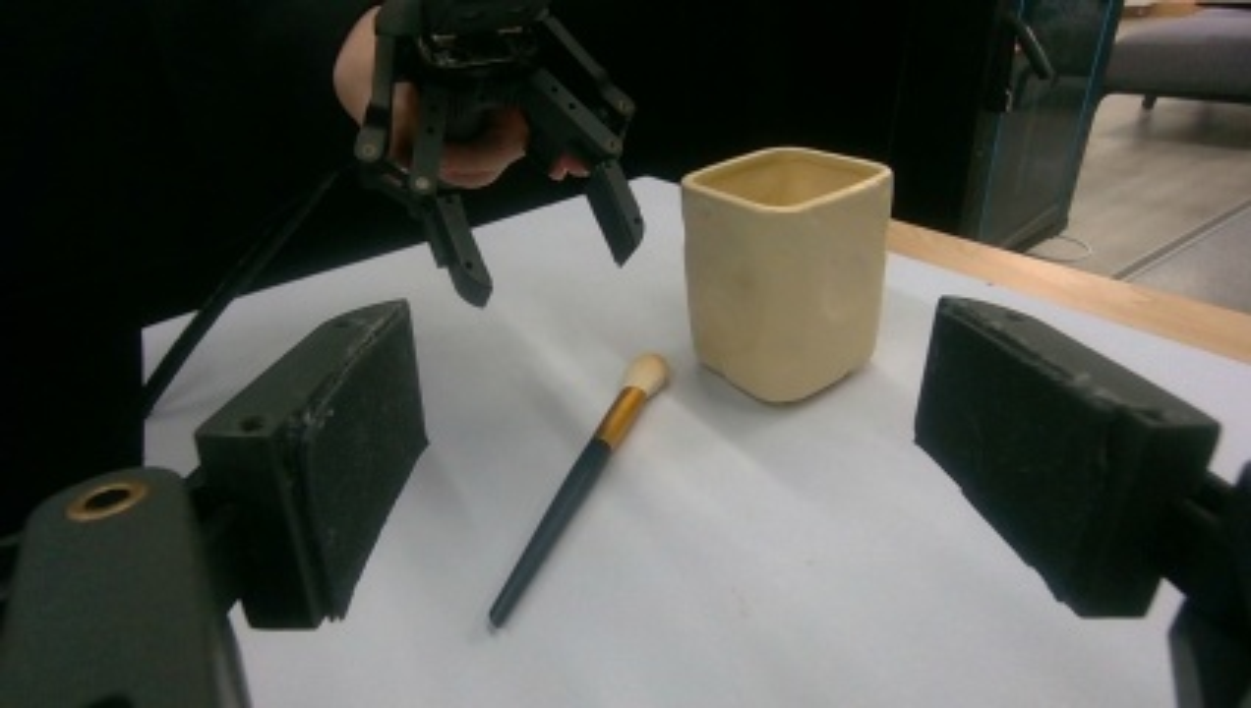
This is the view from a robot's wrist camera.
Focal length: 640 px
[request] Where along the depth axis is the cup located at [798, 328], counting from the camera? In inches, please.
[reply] Looks like 12 in.
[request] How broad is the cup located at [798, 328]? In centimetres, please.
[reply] Around 10 cm, I'd say.
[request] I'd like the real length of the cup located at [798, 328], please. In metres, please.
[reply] It comes to about 0.14 m.
